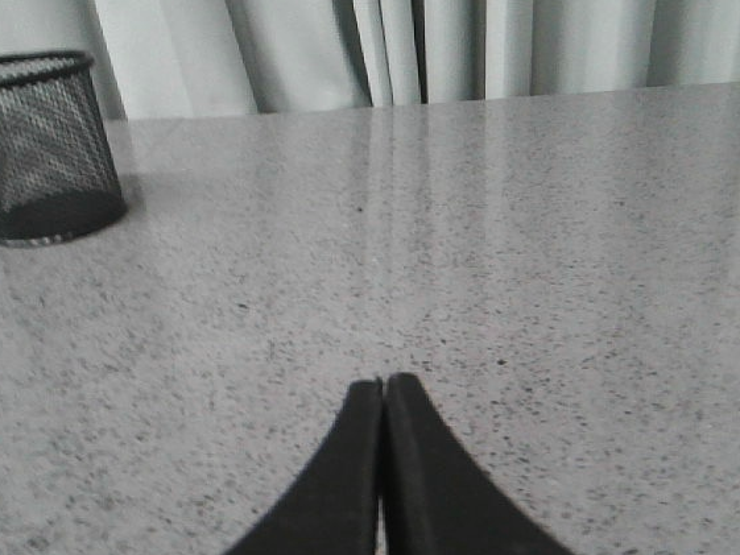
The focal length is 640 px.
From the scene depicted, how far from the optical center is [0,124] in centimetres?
35.7

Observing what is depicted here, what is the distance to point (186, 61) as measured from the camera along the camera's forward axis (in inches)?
24.47

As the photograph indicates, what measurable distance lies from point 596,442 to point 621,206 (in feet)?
0.669

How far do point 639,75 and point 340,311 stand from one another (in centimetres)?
48.0

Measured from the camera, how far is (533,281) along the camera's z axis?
0.314 metres

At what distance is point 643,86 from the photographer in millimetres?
643

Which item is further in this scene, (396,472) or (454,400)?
(454,400)

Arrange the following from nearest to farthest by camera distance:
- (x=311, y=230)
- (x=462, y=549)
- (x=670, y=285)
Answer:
(x=462, y=549), (x=670, y=285), (x=311, y=230)

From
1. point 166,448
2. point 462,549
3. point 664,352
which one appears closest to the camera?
point 462,549

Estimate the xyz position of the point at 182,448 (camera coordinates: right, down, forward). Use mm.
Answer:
(-66, 60, 233)

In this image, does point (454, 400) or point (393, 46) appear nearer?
point (454, 400)

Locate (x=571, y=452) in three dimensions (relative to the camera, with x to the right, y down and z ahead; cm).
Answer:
(6.7, 5.8, 21.6)

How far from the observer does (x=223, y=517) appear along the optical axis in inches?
8.08

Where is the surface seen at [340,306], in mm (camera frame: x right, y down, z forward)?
(-14, 14, 308)

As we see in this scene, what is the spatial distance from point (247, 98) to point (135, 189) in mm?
221

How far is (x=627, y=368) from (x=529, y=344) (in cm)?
3.9

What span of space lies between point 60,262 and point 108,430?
0.164 m

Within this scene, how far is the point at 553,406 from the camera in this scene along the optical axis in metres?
0.235

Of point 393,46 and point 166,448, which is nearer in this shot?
point 166,448

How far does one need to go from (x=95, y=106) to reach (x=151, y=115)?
28.1 centimetres

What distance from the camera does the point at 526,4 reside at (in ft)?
1.989

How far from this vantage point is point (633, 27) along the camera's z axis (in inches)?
23.60

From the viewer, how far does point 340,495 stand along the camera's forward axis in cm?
7.7
